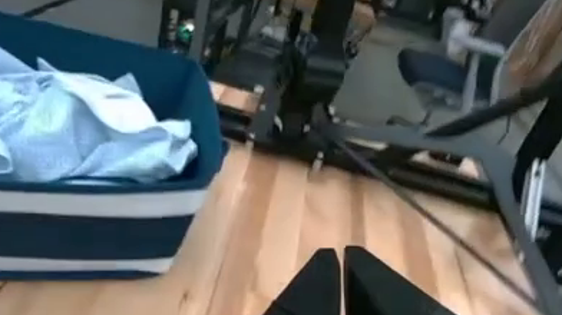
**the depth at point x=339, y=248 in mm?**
563

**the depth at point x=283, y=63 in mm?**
676

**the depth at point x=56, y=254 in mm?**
395

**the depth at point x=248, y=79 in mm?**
2398

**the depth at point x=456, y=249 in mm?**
621

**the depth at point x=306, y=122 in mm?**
713

